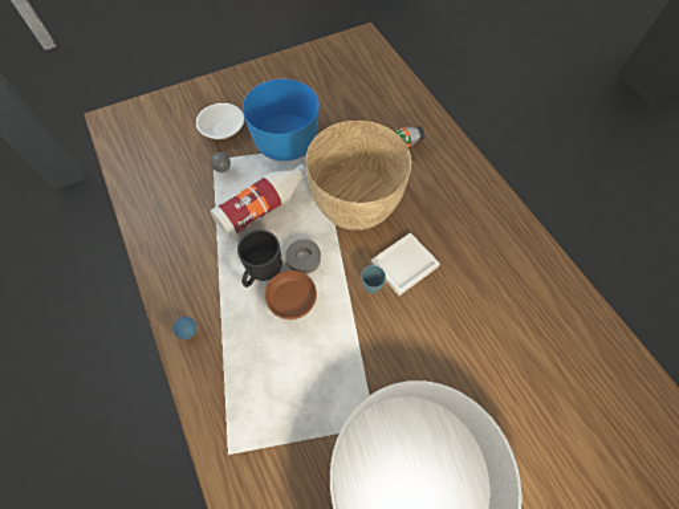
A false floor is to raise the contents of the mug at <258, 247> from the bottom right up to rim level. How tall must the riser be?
roughly 6.2 centimeters
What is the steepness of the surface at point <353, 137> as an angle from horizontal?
roughly 86 degrees
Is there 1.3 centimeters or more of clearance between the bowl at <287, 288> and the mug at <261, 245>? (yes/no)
no
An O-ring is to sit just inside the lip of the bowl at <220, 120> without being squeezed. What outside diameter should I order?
roughly 10.0 centimeters
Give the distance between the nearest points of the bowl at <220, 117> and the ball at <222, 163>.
roughly 4.2 centimeters
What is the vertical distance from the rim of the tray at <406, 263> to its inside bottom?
roughly 0.9 centimeters
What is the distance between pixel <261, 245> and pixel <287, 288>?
roughly 10.1 centimeters
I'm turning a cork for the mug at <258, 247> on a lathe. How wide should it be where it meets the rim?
roughly 6.9 centimeters
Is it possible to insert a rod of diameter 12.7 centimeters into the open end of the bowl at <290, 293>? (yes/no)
no
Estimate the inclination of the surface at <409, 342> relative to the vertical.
roughly 90 degrees
